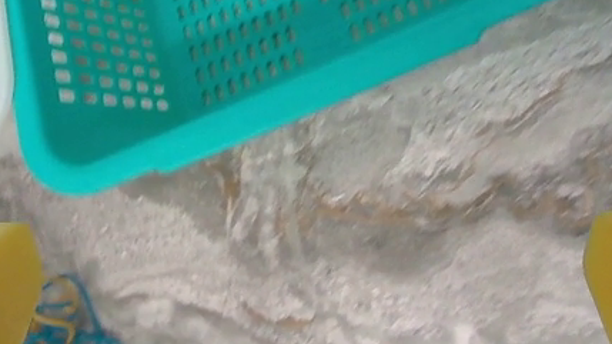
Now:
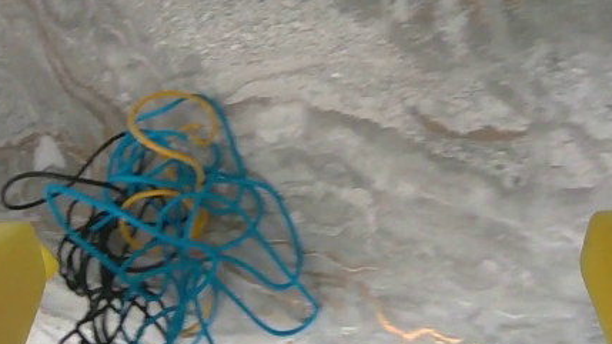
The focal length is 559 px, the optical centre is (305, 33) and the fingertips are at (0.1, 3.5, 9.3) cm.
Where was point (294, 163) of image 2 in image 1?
out of view
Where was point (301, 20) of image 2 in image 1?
[172, 236]
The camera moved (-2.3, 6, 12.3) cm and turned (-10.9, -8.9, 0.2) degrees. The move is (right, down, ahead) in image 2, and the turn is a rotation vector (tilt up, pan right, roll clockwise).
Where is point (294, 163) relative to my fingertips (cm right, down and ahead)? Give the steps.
Same point in image 1: out of view, so can't triangulate
Estimated depth ~ 22.2 cm
Right of the camera = (x - centre x) * depth / focal length = (294 - 305) * 22.2 / 559 = -0.4 cm
Down from the camera = (y - centre y) * depth / focal length = (163 - 33) * 22.2 / 559 = 5.2 cm
From the fingertips = (right, down, depth) - fingertips = (-0.4, 5.2, 22.2) - (0.1, 3.5, 9.3) = (-0.5, 1.7, 12.9) cm
Between the fingers? no
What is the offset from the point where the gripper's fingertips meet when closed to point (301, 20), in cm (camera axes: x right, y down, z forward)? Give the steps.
Same point in image 1: (172, 236)
Lens distortion: small
Corrected for the turn = (172, 236) rotated by (10.9, 8.9, -0.2) degrees = (266, 119)
Shift in y = 119 - 20 = 99 px
Pixels from centre = 119 - 33 = 86 px
Depth = (focal length * move down - pixels from centre * move ahead) / shift = (559 * 6 - 86 * 12.3) / 99 = (3354 - 1057.8) / 99 = 2296.2 / 99 = 23.2 cm
Right of the camera = (x - centre x) * depth / focal length = (301 - 305) * 23.2 / 559 = -0.2 cm
Down from the camera = (y - centre y) * depth / focal length = (20 - 33) * 23.2 / 559 = -0.5 cm
From the fingertips = (right, down, depth) - fingertips = (-0.2, -0.5, 23.2) - (0.1, 3.5, 9.3) = (-0.3, -4.0, 13.9) cm
Between the fingers? no
